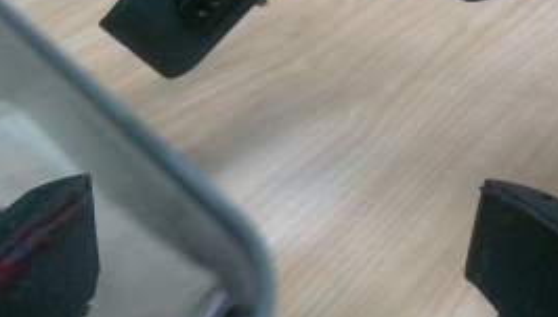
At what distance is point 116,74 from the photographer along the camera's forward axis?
324 mm

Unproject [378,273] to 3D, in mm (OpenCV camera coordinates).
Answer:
(52, 61, 242)

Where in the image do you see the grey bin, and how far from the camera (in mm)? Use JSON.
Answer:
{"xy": [112, 160], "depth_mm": 203}

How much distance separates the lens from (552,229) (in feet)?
0.261

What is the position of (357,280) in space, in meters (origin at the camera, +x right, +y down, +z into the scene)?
(0.041, 0.064, 0.239)

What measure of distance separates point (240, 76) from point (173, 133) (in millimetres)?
72

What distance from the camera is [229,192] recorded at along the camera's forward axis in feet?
0.875

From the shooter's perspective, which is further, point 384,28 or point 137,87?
point 384,28

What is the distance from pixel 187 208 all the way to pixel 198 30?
0.076 meters

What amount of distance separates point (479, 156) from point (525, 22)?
17.1 cm

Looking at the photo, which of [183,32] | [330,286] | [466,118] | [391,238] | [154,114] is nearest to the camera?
[183,32]

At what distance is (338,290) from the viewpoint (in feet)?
0.768

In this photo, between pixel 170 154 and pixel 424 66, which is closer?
pixel 170 154

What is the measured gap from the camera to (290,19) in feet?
1.254

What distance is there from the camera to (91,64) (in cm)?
32.9

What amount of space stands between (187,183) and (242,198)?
0.343 feet

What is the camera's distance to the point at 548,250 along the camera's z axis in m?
0.080

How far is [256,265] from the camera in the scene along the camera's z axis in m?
0.143
